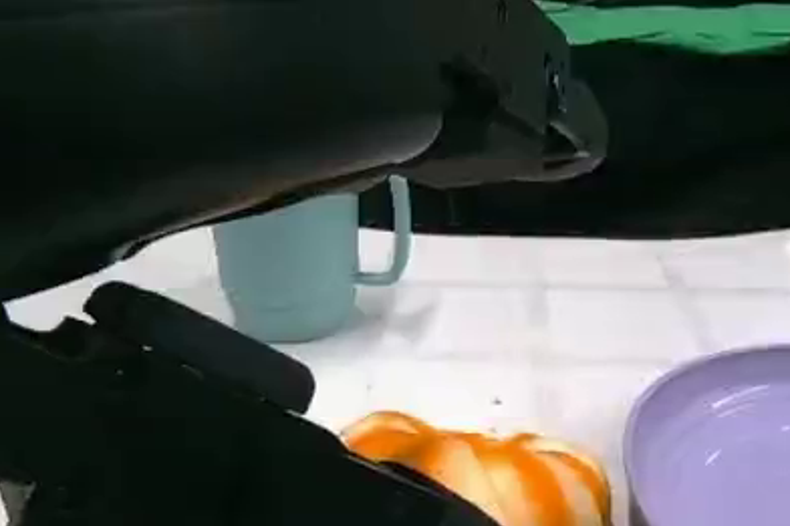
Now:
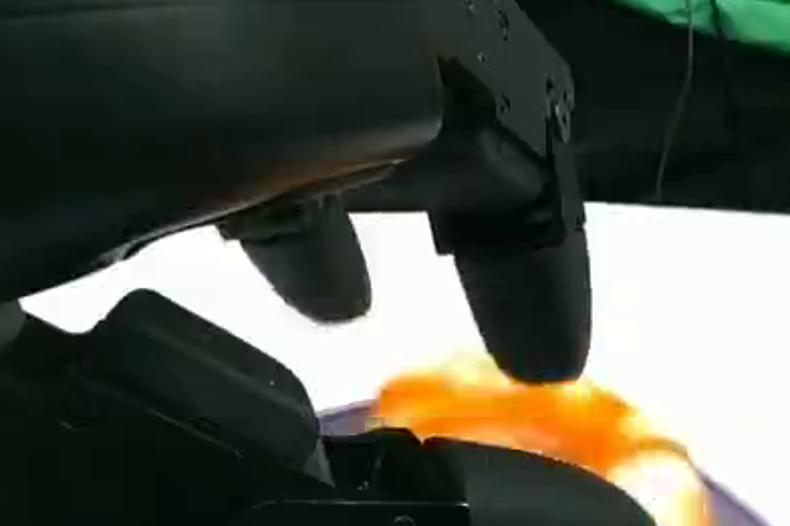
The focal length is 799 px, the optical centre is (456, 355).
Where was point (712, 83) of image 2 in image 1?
out of view
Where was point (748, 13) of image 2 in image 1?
out of view
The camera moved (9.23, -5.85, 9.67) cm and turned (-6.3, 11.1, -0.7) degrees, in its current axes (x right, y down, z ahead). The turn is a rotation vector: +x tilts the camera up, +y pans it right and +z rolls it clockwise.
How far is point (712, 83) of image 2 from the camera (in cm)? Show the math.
In image 1: out of view, so can't triangulate
Estimated depth ≈ 71.6 cm
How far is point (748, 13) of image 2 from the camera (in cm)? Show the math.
In image 1: out of view, so can't triangulate
Estimated depth ≈ 68.9 cm
